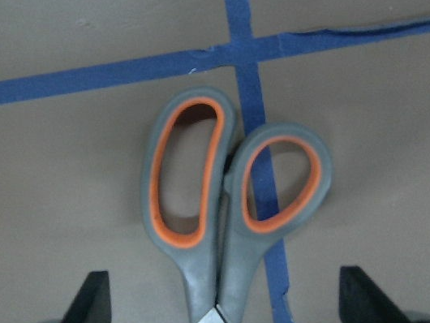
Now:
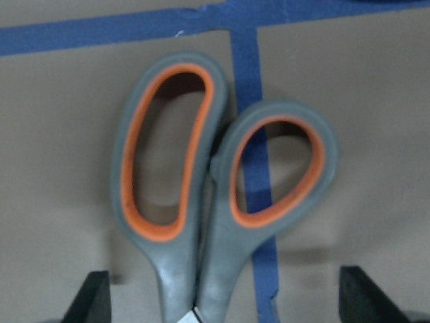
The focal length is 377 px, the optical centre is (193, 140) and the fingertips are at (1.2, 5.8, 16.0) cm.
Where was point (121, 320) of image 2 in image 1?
[152, 319]
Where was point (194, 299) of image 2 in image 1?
[216, 297]
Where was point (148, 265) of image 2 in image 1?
[175, 269]
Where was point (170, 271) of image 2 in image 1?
[194, 273]
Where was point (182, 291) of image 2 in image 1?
[206, 291]
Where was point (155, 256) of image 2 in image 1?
[181, 261]
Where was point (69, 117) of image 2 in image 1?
[102, 145]
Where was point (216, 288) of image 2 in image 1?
[234, 287]
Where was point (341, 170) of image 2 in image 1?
[335, 180]
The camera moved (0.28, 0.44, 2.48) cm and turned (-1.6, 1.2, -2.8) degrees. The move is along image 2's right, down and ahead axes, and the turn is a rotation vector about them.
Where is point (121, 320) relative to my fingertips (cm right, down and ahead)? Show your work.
Match in image 1: (152, 319)
Lens distortion: small
With the camera's turn undone = (152, 319) rotated by (1.6, -1.2, 2.8) degrees = (136, 304)
Parallax in y = 304 - 320 = -16 px
Pixels from centre = 304 - 140 = 164 px
Depth = (focal length · move down - pixels from centre · move ahead) / parallax = (377 · 0.44 - 164 · 2.48) / (-16) = (165.88 - 406.72) / (-16) = -240.84 / (-16) = 15.1 cm
Right of the camera = (x - centre x) · depth / focal length = (121 - 193) · 15.1 / 377 = -2.9 cm
Down from the camera = (y - centre y) · depth / focal length = (320 - 140) · 15.1 / 377 = 7.2 cm
Offset = (right, down, depth) - fingertips = (-2.9, 7.2, 15.1) - (1.2, 5.8, 16.0) = (-4.1, 1.4, -0.9) cm
Is that point where the fingertips would close? maybe
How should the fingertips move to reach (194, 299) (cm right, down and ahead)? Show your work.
Match in image 1: (216, 297)
Lens distortion: small
With the camera's turn undone = (216, 297) rotated by (1.6, -1.2, 2.8) degrees = (201, 285)
Parallax in y = 285 - 299 = -14 px
Pixels from centre = 285 - 140 = 145 px
Depth = (focal length · move down - pixels from centre · move ahead) / parallax = (377 · 0.44 - 145 · 2.48) / (-14) = (165.88 - 359.6) / (-14) = -193.72 / (-14) = 13.8 cm
Right of the camera = (x - centre x) · depth / focal length = (194 - 193) · 13.8 / 377 = 0.0 cm
Down from the camera = (y - centre y) · depth / focal length = (299 - 140) · 13.8 / 377 = 5.8 cm
Offset = (right, down, depth) - fingertips = (0.0, 5.8, 13.8) - (1.2, 5.8, 16.0) = (-1.2, 0.0, -2.2) cm
Is that point where the fingertips would close? yes
